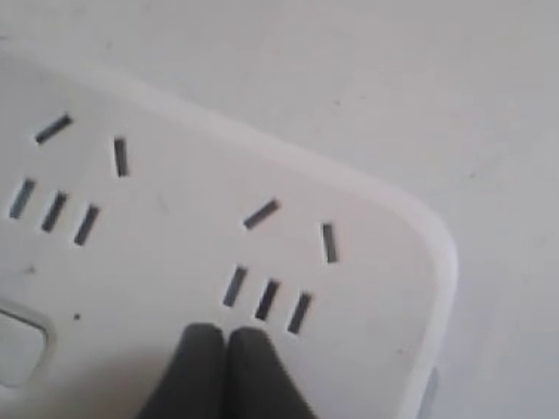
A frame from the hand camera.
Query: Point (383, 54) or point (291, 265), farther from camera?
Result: Point (383, 54).
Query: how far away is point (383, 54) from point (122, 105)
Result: 79 mm.
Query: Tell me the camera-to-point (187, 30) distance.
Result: 167 mm.
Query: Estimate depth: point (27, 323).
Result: 107 mm.
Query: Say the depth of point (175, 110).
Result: 121 mm.
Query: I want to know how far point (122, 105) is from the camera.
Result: 119 mm.
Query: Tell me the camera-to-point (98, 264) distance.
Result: 112 mm.
